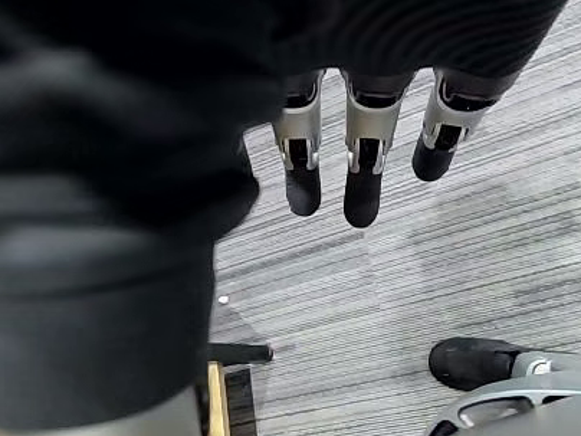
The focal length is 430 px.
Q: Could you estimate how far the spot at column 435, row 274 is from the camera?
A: 22.3 inches, roughly.
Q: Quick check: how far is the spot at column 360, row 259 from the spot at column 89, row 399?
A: That's roughly 23.0 inches.
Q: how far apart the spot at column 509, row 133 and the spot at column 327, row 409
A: 17.9 inches or so.
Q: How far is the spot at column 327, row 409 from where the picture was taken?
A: Close to 23.3 inches.
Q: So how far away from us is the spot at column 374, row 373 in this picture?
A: The spot at column 374, row 373 sits about 22.5 inches away.
